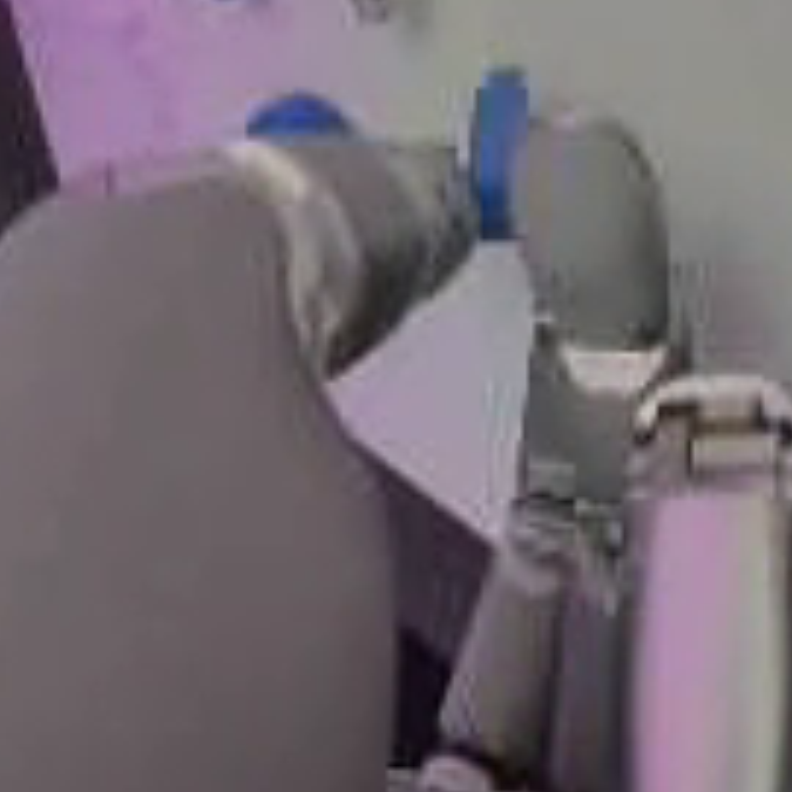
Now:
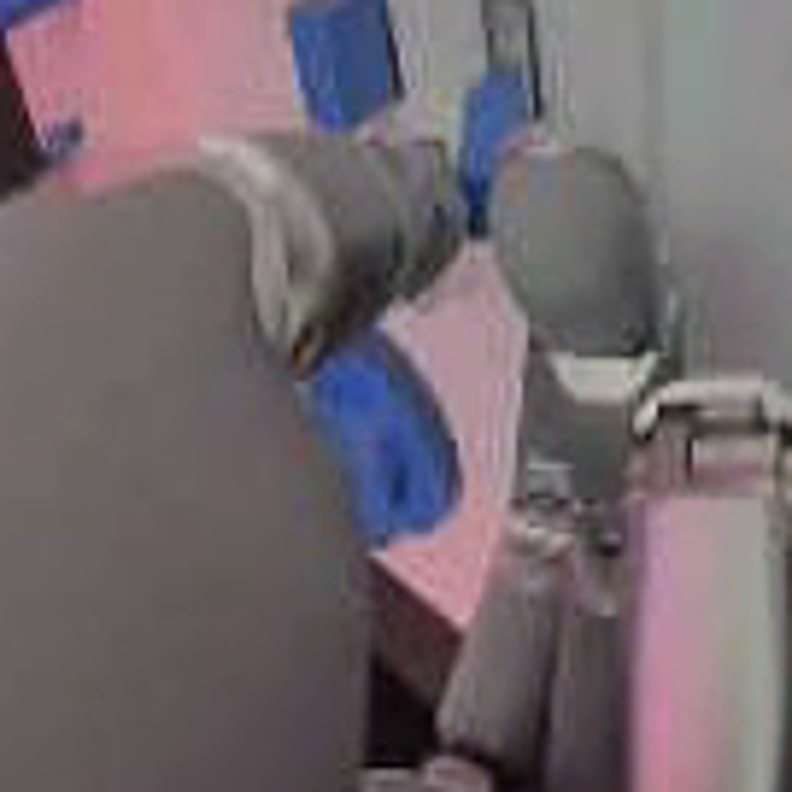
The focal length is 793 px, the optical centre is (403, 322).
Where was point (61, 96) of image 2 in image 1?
out of view
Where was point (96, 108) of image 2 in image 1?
out of view
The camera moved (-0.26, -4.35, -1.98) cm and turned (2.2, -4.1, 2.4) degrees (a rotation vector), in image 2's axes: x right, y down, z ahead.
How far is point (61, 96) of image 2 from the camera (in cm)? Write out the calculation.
In image 1: out of view, so can't triangulate
Depth by eye ≈ 31.5 cm
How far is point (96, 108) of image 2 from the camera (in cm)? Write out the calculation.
In image 1: out of view, so can't triangulate
Depth by eye ≈ 29.1 cm
